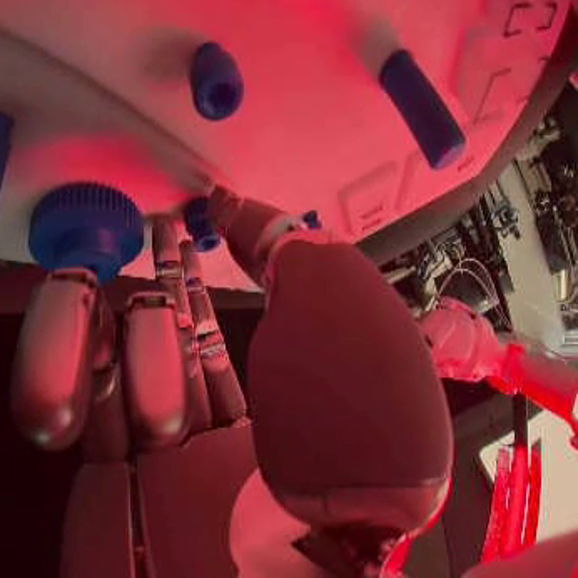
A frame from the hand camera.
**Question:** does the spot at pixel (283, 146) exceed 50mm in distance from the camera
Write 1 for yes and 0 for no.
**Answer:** 1

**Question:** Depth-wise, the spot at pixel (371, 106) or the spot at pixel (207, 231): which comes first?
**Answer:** the spot at pixel (371, 106)

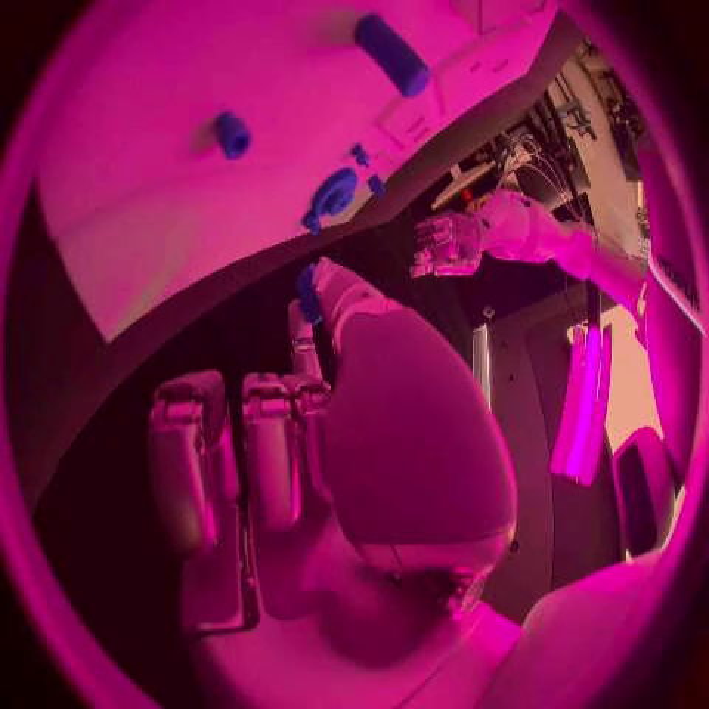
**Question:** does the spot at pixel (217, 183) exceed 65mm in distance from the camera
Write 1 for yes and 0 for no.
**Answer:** 1

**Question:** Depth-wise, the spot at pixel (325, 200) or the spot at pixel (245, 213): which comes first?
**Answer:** the spot at pixel (245, 213)

